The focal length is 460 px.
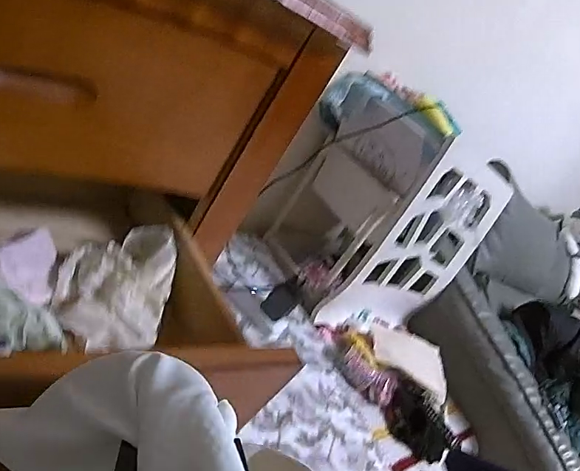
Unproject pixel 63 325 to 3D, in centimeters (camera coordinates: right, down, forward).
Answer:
(-16.9, 6.5, 30.5)

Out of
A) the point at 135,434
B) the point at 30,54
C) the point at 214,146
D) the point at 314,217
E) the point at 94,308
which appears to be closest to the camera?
the point at 135,434

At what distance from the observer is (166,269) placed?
0.395 meters

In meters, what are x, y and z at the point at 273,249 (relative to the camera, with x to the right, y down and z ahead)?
(-0.039, 0.033, 1.035)

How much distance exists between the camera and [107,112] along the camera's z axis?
1.049 ft

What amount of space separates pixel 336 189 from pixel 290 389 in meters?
0.440

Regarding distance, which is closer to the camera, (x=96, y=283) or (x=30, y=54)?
(x=30, y=54)

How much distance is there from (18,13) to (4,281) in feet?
0.614

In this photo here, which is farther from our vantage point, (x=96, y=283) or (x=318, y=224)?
(x=318, y=224)

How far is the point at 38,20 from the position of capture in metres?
0.244

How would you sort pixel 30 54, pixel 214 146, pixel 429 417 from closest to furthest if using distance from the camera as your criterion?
pixel 30 54
pixel 214 146
pixel 429 417

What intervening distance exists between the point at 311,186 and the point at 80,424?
3.138 feet

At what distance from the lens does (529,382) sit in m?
0.945

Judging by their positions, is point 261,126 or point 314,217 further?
point 314,217

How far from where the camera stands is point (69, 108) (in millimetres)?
300

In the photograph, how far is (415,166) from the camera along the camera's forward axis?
802 millimetres

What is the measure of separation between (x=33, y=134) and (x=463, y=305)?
1.004m

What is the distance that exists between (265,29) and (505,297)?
1.323 meters

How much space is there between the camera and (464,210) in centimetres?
93.1

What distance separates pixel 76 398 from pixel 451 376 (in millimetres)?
1059

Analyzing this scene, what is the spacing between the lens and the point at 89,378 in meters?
0.115

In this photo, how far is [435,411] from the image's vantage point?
86.9 cm

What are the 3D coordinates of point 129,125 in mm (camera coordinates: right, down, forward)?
(-121, -91, 339)
